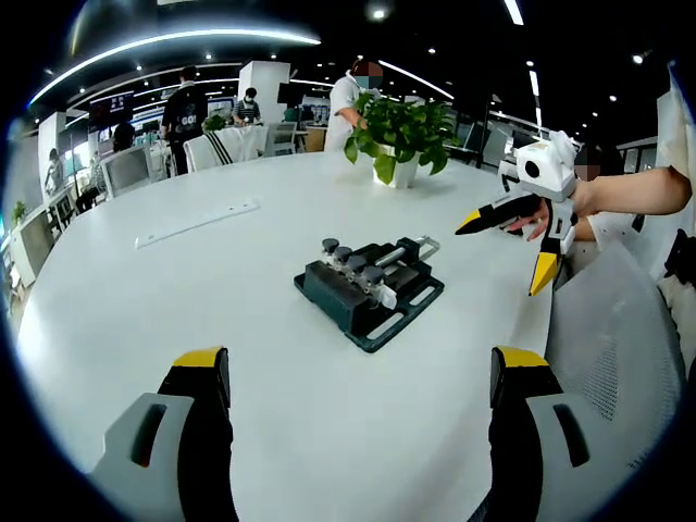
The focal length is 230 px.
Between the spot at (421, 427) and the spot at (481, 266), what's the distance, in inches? 11.7 inches
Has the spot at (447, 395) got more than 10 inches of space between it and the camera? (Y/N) N
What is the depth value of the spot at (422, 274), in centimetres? 29.1 centimetres
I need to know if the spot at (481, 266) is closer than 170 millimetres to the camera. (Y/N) N
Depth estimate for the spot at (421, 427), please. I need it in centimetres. 14.4 centimetres
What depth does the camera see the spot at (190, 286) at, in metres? 0.251 metres
